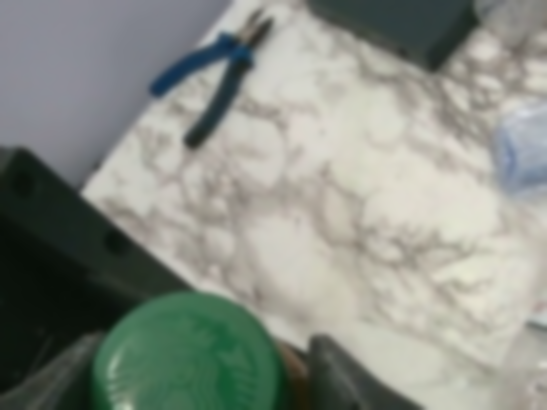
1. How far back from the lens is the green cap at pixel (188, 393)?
11.3 cm
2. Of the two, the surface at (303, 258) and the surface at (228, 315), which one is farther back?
the surface at (303, 258)
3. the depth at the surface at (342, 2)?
55.8 cm
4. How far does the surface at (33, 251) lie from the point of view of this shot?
18.6 cm
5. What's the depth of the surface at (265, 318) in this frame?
48.0 cm
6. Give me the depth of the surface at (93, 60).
67.1 cm
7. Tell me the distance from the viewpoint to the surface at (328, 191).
50.5 cm
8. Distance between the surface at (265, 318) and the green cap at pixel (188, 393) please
37.1 cm
